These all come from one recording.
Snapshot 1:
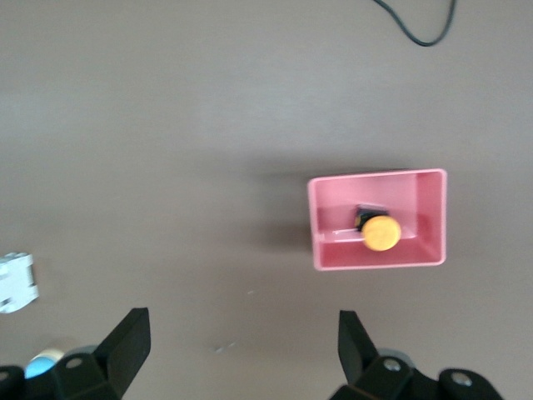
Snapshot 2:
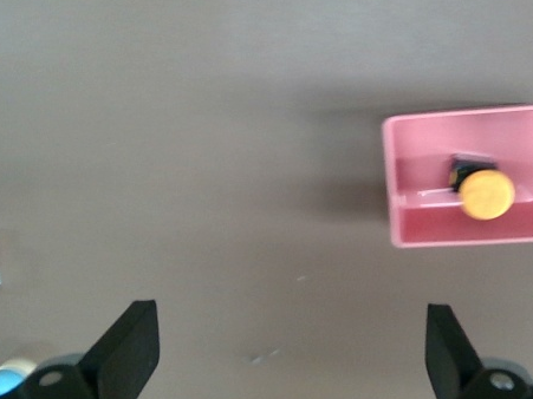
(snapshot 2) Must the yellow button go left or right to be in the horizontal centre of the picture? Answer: Left
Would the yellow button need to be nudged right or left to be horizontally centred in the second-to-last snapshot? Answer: Left
